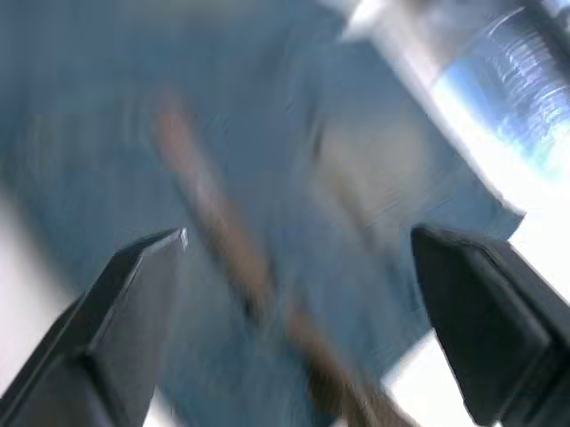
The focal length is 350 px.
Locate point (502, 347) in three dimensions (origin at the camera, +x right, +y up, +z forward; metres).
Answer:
(0.040, -0.025, 0.063)

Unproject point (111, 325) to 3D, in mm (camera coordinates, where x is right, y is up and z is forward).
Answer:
(-31, -20, 61)

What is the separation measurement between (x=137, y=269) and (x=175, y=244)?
25mm

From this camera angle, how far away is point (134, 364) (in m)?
0.070

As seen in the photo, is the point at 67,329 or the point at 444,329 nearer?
the point at 67,329

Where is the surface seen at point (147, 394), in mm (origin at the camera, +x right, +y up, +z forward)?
(-30, -40, 76)

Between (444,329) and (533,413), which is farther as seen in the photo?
(444,329)

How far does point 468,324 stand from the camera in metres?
0.073

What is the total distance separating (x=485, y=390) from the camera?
0.069 m

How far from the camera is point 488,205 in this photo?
0.335m

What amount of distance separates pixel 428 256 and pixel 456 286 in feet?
0.051

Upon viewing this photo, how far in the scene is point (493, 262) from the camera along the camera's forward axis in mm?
70

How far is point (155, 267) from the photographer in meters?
0.081

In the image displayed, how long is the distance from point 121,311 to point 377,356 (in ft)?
0.600

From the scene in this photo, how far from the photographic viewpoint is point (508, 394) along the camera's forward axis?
0.209 feet

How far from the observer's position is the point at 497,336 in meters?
0.064

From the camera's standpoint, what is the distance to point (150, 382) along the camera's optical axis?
0.078 m

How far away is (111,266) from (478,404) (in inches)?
3.24

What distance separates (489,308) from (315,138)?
23.9 cm
